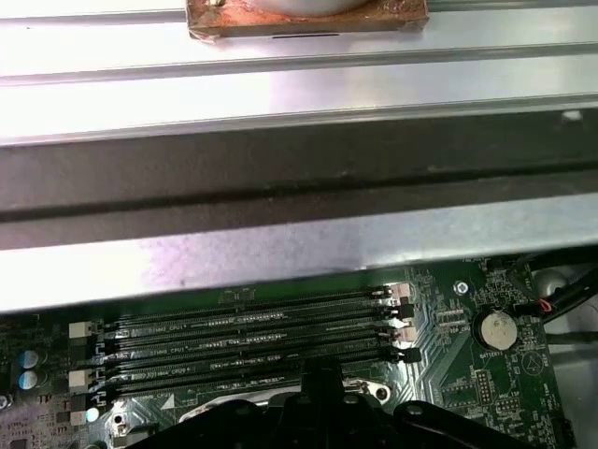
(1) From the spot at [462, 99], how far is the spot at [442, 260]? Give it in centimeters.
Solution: 23.6 centimeters
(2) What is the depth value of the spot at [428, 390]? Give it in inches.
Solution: 7.4 inches
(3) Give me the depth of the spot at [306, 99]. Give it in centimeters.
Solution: 23.5 centimeters
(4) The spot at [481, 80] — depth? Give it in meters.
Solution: 0.249 meters
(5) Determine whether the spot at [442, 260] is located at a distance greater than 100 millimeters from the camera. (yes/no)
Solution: No
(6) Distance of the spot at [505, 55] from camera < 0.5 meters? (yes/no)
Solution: Yes
